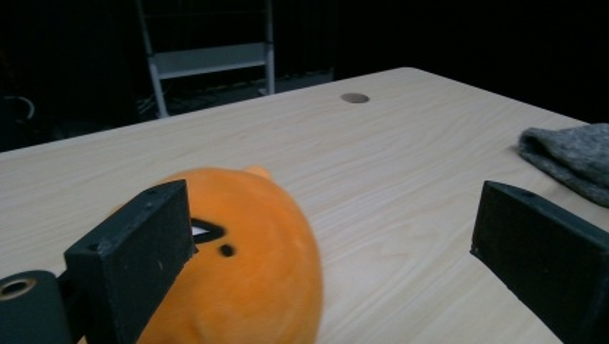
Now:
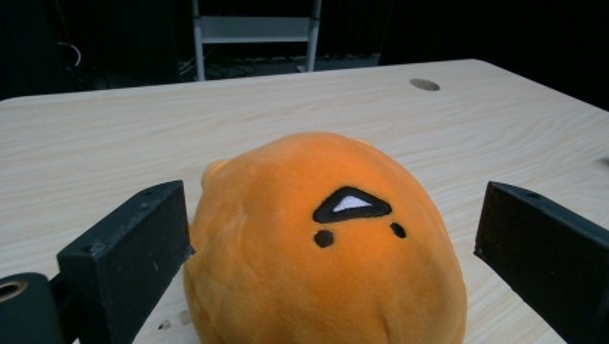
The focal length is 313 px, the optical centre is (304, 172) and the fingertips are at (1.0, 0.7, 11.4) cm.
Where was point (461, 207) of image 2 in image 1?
[377, 210]
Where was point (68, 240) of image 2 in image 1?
out of view
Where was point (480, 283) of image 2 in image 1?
[385, 280]
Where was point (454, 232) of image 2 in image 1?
[369, 235]
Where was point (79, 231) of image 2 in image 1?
out of view
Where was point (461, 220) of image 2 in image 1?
[376, 222]
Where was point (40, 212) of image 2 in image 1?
out of view
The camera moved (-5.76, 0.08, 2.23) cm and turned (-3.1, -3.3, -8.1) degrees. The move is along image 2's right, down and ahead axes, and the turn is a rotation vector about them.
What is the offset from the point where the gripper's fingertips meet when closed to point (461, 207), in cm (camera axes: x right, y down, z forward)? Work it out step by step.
In image 1: (377, 210)
Lens distortion: small
Without the rotation = (377, 210) rotated by (3.1, 3.3, 8.1) degrees = (391, 205)
Shift in x = 391 − 461 = -70 px
Pixels from centre = 391 − 304 = 87 px
Depth = (focal length × move right − pixels from centre × move ahead) ÷ shift = (313 × (-5.76) − 87 × 2.23) ÷ (-70) = (-1802.88 − 194.01) ÷ (-70) = -1996.89 ÷ (-70) = 28.5 cm
Right of the camera ≈ 14.5 cm
Down from the camera ≈ 3.2 cm
From the fingertips = (right, down, depth) − fingertips = (14.5, 3.2, 28.5) − (1.0, 0.7, 11.4) = (13.5, 2.5, 17.1) cm
Would closing now pinch that exact spot? no
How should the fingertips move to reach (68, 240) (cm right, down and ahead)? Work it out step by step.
In image 1: out of view, so can't triangulate
Depth by eye ≈ 20.8 cm
Right of the camera ≈ -15.9 cm
Down from the camera ≈ 4.6 cm
From the fingertips = (right, down, depth) − fingertips = (-15.9, 4.6, 20.8) − (1.0, 0.7, 11.4) = (-16.9, 3.9, 9.4) cm
Would closing now pinch that exact spot? no
